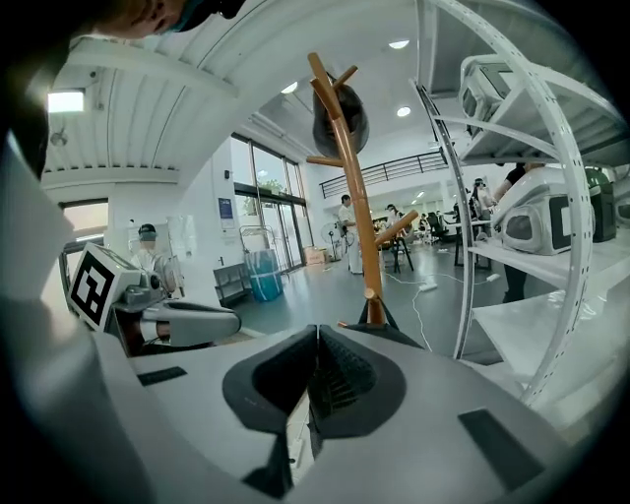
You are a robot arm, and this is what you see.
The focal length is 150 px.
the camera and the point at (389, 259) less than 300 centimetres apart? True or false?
false
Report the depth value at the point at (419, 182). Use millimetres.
4765 millimetres
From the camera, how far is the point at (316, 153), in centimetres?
559.9 centimetres
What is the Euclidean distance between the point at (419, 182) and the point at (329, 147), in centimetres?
645.2 centimetres
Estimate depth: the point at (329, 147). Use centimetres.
29.0 centimetres
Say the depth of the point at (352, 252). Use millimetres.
3108 millimetres
